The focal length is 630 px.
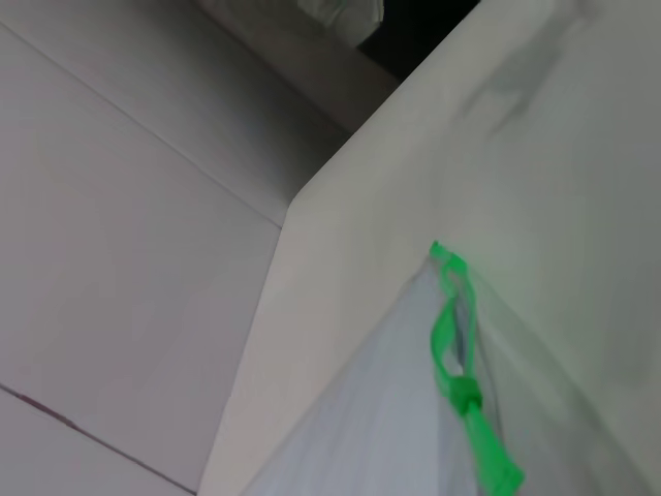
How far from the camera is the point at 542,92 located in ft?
1.460

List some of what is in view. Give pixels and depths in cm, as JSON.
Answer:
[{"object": "zipper", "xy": [454, 341], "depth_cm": 34.6}, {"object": "small green knot", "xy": [468, 393], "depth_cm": 30.8}]

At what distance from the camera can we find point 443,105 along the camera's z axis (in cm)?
59.8

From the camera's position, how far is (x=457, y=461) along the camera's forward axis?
11.24 inches

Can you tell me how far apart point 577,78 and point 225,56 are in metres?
0.714

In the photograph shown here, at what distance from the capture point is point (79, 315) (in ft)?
1.790

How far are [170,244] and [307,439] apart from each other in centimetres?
32.6

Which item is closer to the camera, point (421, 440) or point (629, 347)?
point (629, 347)

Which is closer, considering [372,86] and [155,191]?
[155,191]

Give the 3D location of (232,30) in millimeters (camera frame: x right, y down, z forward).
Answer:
(-155, -378, 1084)

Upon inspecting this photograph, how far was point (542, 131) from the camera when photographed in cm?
41.1

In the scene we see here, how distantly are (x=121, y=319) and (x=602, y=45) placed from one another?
44.4 centimetres

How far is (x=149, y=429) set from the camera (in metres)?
0.529

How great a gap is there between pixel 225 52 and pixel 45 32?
0.345 meters

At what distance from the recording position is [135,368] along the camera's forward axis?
55.4 cm

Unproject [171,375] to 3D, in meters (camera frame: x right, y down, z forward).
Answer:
(-0.138, 0.114, 0.577)

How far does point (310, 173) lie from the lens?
0.986 metres

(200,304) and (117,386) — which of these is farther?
(200,304)
